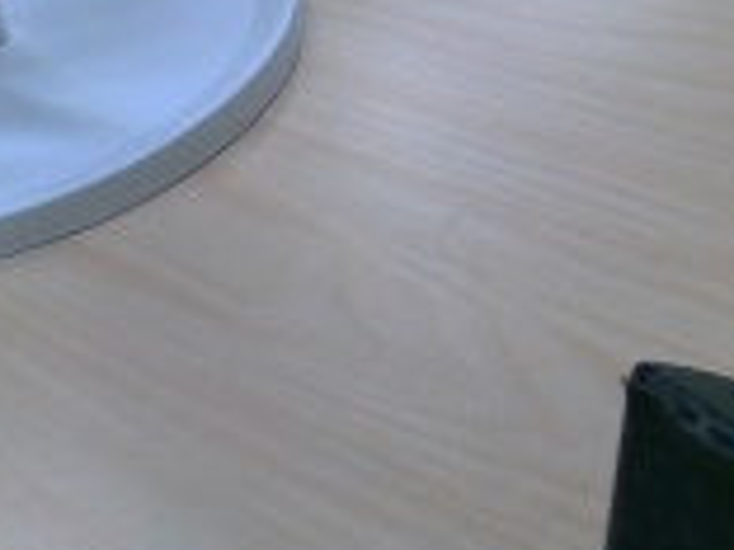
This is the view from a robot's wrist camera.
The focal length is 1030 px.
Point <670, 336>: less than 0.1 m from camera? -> no
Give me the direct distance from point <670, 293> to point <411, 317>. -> 0.053 m
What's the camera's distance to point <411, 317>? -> 0.230 m
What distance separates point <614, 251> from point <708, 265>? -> 0.019 m
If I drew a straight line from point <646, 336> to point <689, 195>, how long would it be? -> 0.047 m
